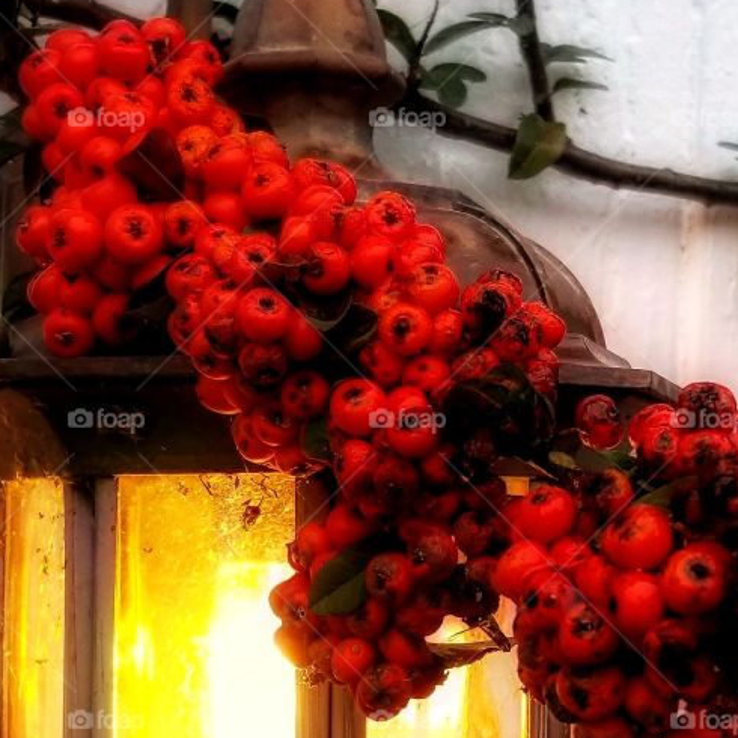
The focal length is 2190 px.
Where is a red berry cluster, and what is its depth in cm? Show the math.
Position in the image: (294, 339)
Edges: (60, 30), (494, 606)
Apparent size = √((494 − 60)² + (606 − 30)²) = 721 px
Physical size ≈ 12.0 cm
Distance = focal length × physical size / apparent size = 2190 × 12.0 / 721 = 36.4 cm
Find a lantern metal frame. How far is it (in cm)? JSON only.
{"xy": [36, 437], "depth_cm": 41.4}
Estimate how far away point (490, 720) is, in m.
0.42
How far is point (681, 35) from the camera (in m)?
0.57
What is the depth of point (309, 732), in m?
0.40
